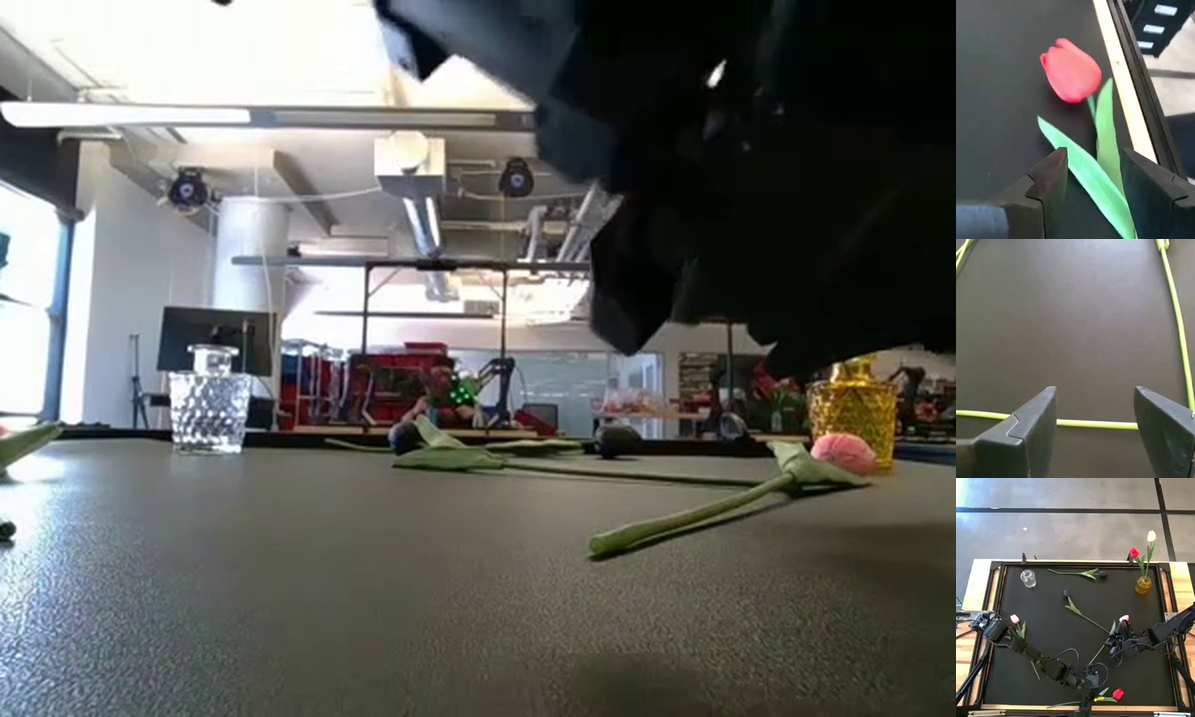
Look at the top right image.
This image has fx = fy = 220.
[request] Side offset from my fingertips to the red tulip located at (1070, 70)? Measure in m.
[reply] 0.015 m to the left
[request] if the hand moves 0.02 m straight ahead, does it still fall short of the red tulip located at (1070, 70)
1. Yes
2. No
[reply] 1
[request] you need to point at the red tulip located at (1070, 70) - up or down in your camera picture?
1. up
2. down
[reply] 1
